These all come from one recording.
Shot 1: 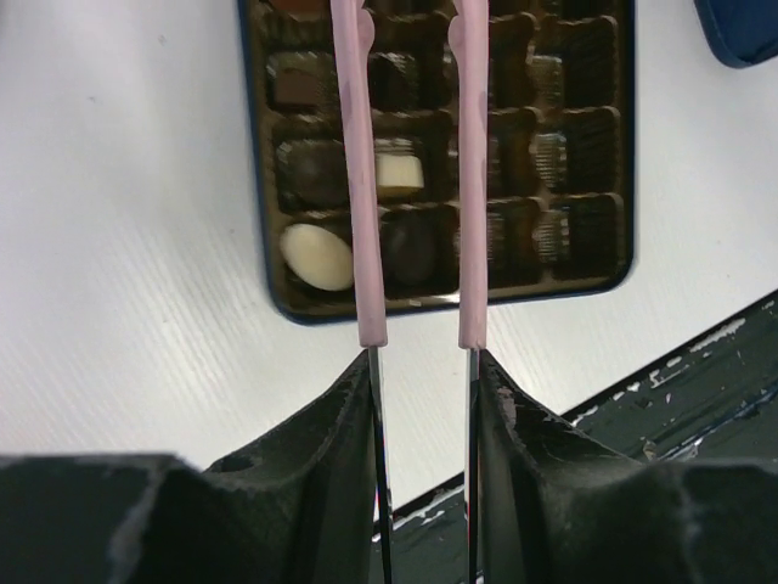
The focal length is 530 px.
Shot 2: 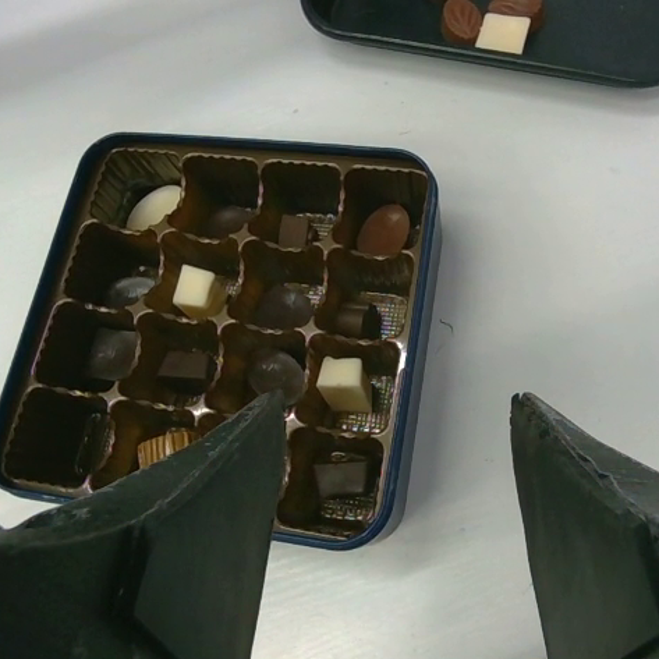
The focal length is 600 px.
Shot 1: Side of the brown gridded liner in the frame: right.
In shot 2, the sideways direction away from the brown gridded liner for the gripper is right.
